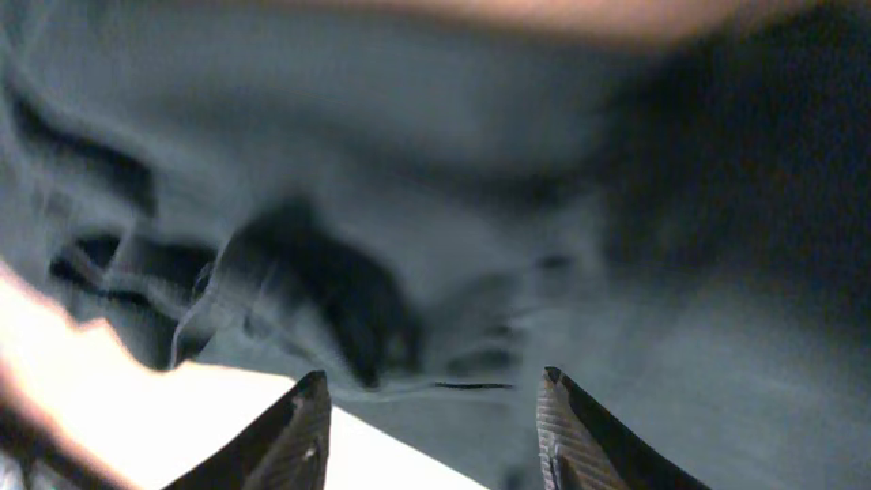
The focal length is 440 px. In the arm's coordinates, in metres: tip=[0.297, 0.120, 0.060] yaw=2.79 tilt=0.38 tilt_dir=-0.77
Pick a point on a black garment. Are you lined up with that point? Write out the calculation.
Black garment: at (316, 189)
Going straight down, the gripper lands at: (495, 297)
Error right in the image ≈ -0.068 m
Error up in the image ≈ 0.034 m
Image right, in the arm's axes = (cos(yaw), sin(yaw)) = (cos(2.79), sin(2.79)) = (-0.939, 0.344)
Image up, in the arm's axes = (-sin(yaw), cos(yaw)) = (-0.344, -0.939)
Move = error right * image right + error up * image up = -0.068 * (-0.939, 0.344) + 0.034 * (-0.344, -0.939) = (0.052, -0.055) m
New position = tip + move = (0.297, 0.120) + (0.052, -0.055) = (0.349, 0.065) m
Distance to move = sqrt(0.052^2 + (-0.055)^2) = 0.076 m
Lined up (within 0.02 m)? 0.076 >= 0.02, so no
